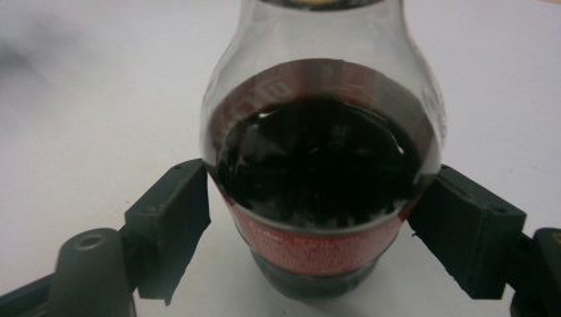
* **distant one of point (x=46, y=122), point (x=547, y=145):** point (x=46, y=122)
* **camera range to point (x=106, y=245) (cm):** 6.2
* **depth excess of point (x=90, y=33) over point (x=504, y=188) (cm):** 15.7
* **point (x=499, y=89) depth (cm):** 22.7
* **point (x=504, y=188) to point (x=106, y=245) dist (cm):** 21.0
